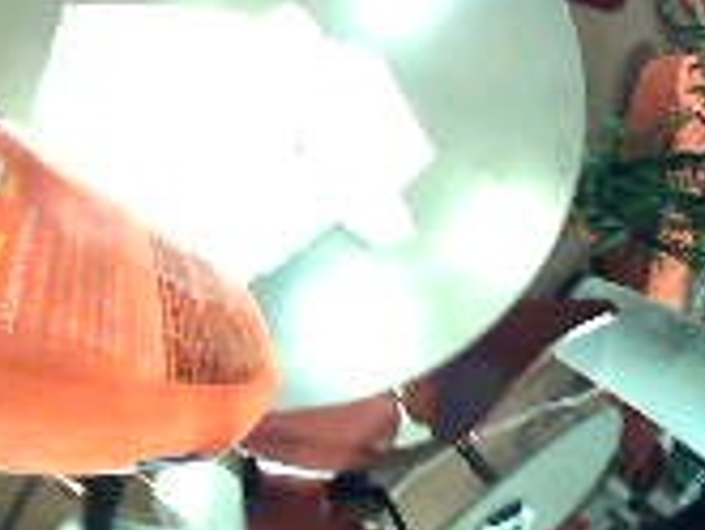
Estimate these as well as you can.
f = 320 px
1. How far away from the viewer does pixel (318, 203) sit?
10.1 in.
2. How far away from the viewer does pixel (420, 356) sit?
18.1 in.
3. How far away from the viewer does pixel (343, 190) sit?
10.3 in.
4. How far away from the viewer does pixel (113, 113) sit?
9.6 in.
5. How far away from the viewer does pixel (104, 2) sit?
8.2 in.
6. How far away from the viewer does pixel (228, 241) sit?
9.3 in.
